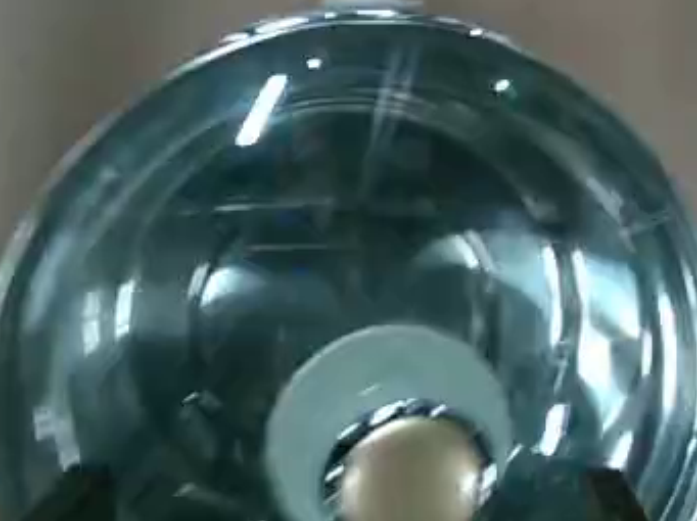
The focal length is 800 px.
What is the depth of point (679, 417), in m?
0.268
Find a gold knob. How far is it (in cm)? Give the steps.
Pixel: (403, 481)
Opposite edges: (338, 480), (480, 493)
Size in the image = √((480 − 338)² + (493 − 480)²) = 143 px
True size ≈ 3.6 cm
Distance = focal length × true size ÷ size in the image = 800 × 3.6 ÷ 143 = 20.1 cm
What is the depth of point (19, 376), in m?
0.241
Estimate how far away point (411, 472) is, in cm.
19.6
